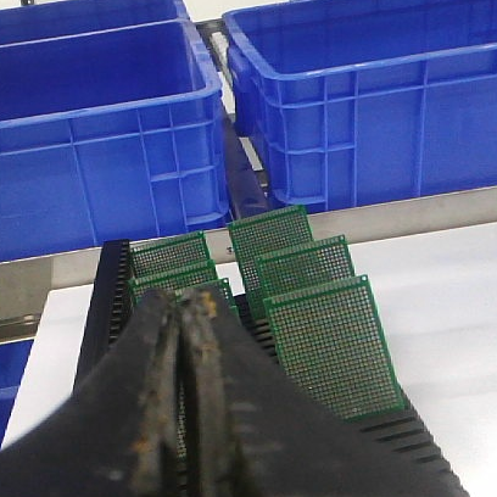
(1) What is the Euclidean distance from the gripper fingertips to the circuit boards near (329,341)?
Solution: Close to 24.0 cm.
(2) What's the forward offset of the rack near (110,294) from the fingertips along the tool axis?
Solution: About 25.7 cm along the axis.
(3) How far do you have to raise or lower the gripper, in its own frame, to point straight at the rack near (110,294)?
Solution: In the gripper's own frame, the vertical correction needed to align with the rack near (110,294) is 13.2 cm down.
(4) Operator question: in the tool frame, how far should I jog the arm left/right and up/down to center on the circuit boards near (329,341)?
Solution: It's 8.8 cm to the right and 12.2 cm down.
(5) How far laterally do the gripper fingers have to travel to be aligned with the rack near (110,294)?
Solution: From here, 4.1 cm to the left.
